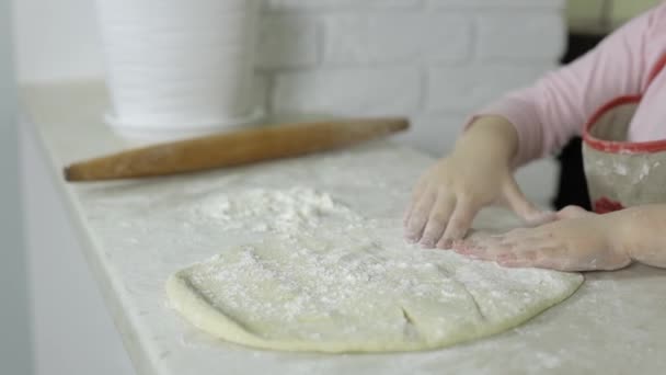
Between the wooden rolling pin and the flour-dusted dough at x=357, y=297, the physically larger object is the wooden rolling pin.
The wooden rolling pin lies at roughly 1.211 metres from the camera.
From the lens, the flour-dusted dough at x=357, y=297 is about 0.880 metres away.
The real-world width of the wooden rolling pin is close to 0.034 metres.
